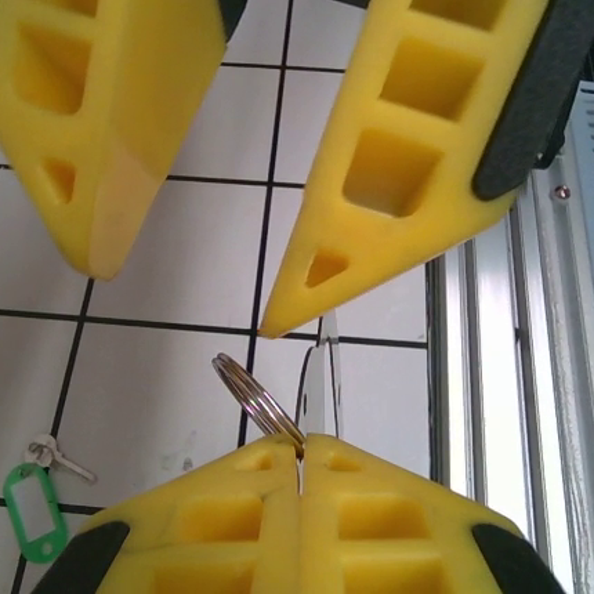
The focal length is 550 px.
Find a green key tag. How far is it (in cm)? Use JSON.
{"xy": [31, 497], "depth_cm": 27.3}
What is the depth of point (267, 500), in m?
0.070
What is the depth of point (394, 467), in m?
0.078
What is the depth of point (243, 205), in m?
0.346
